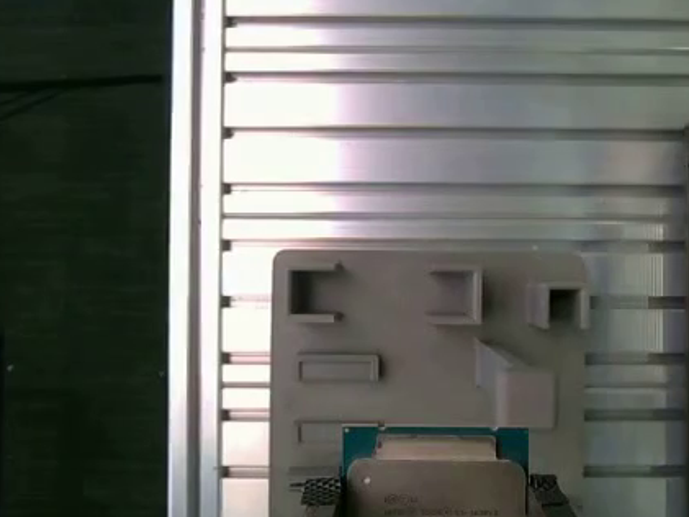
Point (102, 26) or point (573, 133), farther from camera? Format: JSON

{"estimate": "point (102, 26)"}

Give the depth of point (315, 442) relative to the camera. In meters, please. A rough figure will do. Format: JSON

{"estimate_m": 0.4}

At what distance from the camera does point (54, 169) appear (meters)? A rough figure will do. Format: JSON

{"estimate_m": 1.3}

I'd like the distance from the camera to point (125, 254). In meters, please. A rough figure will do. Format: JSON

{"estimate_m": 1.3}

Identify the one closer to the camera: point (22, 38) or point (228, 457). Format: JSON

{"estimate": "point (228, 457)"}

